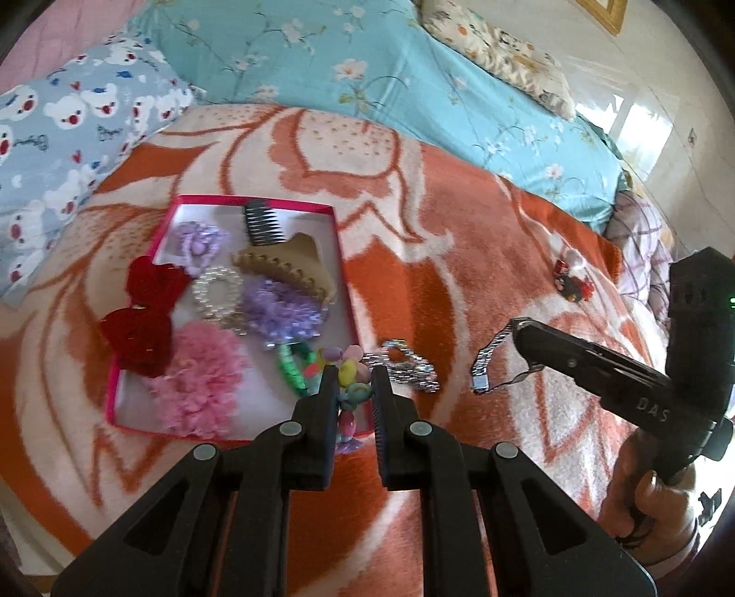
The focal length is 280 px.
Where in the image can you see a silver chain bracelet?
(408,364)

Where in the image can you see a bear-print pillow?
(69,138)

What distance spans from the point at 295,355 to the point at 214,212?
216 mm

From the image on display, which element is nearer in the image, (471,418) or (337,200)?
(471,418)

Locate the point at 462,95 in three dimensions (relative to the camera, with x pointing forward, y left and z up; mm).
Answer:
(452, -232, 437)

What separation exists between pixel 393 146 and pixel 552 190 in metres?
0.483

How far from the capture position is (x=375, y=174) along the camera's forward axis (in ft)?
1.558

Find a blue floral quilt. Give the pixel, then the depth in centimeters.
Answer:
[368, 68], 41.3 centimeters

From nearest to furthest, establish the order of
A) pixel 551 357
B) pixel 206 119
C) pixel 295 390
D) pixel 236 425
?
pixel 551 357, pixel 236 425, pixel 295 390, pixel 206 119

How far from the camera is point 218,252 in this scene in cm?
28.6

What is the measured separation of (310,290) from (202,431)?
0.489 ft

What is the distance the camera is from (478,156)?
0.551 meters

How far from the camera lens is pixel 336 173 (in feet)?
1.457

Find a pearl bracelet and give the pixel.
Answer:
(217,291)

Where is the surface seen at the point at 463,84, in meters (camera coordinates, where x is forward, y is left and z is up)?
(0.432, -0.229, 0.454)

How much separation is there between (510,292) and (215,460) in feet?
1.406

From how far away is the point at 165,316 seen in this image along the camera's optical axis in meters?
0.205

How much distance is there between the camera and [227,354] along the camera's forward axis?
0.192m

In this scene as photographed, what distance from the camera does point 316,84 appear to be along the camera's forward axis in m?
0.439

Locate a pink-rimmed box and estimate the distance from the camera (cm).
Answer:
(332, 239), 34.3 cm

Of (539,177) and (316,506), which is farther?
(539,177)

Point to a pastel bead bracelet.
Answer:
(349, 367)

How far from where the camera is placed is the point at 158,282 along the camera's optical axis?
0.222 m
